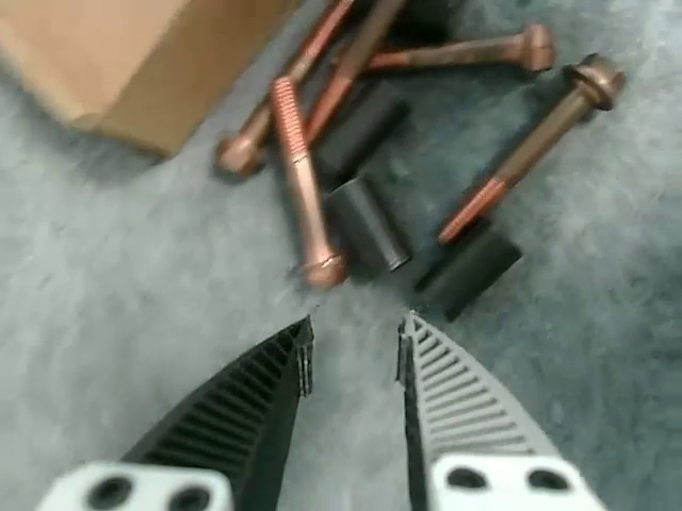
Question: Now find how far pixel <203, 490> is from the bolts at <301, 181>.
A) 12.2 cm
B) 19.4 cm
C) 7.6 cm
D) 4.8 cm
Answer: A) 12.2 cm

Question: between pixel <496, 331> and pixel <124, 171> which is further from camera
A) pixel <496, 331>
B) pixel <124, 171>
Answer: B) pixel <124, 171>

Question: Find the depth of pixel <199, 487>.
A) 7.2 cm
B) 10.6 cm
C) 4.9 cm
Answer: A) 7.2 cm

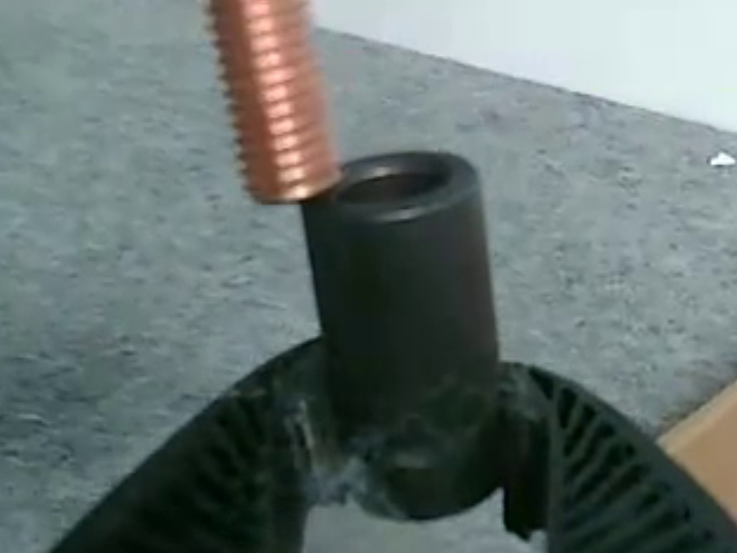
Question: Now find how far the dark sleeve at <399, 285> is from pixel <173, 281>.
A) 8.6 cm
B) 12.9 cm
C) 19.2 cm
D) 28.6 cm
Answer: D) 28.6 cm

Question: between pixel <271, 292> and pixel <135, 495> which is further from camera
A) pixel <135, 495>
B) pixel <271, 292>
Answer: B) pixel <271, 292>

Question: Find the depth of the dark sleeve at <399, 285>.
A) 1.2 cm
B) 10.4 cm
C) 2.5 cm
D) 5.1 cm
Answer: B) 10.4 cm

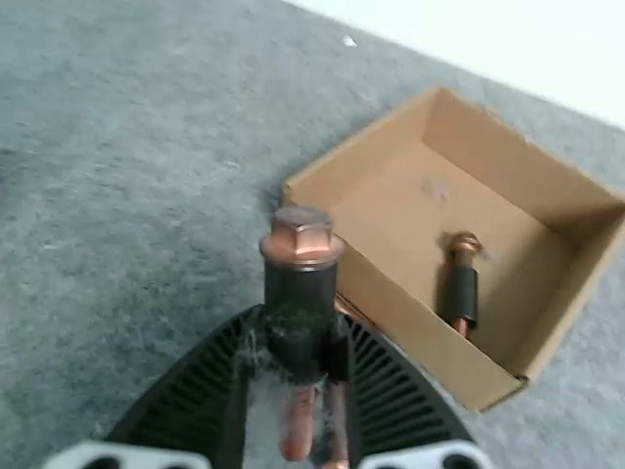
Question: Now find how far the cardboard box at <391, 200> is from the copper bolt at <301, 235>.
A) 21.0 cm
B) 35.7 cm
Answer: A) 21.0 cm

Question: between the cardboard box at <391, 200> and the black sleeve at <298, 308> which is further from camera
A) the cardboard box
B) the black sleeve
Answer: A) the cardboard box

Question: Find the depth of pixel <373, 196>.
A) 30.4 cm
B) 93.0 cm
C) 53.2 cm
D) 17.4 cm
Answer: A) 30.4 cm

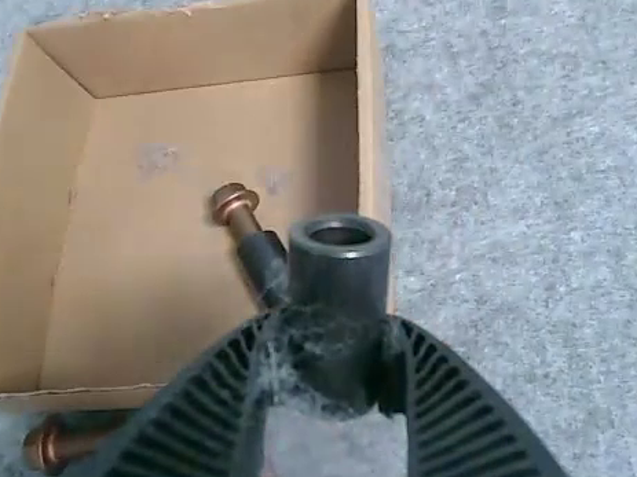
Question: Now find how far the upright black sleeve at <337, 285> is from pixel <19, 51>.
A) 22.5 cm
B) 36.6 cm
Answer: A) 22.5 cm

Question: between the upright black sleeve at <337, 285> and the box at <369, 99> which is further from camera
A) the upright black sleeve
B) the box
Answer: B) the box

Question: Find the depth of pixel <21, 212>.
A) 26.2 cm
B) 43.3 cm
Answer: A) 26.2 cm

